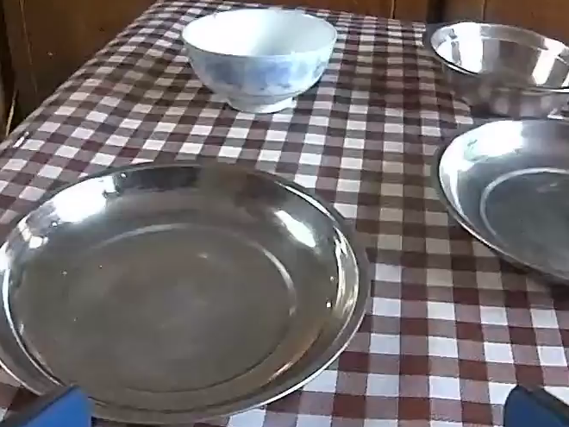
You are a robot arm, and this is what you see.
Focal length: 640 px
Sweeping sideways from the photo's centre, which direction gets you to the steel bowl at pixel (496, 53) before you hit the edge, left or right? Right
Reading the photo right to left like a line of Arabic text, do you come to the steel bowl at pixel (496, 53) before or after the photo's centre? Before
